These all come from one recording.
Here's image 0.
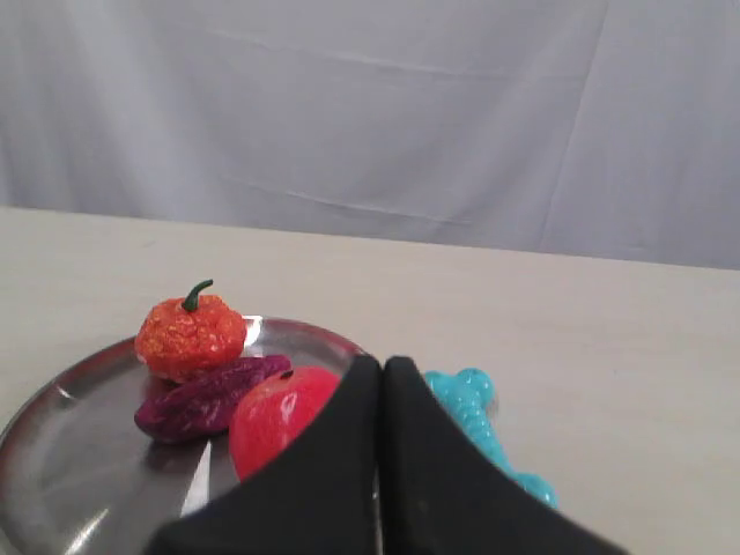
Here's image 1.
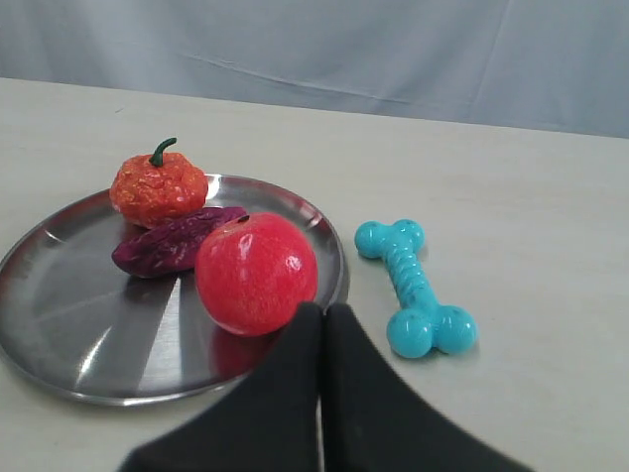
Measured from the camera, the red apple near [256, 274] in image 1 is 32 cm away.
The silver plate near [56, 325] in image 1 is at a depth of 35 cm.
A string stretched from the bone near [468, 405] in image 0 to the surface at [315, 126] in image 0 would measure 68 cm.
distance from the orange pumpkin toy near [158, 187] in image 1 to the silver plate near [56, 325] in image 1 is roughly 13 cm
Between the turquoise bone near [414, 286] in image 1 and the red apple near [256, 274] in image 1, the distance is 12 cm.
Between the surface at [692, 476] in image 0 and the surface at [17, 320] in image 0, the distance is 56 cm.
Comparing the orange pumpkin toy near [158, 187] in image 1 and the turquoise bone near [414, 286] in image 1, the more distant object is the orange pumpkin toy.
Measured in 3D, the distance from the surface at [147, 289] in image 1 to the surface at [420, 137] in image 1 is 39 cm.
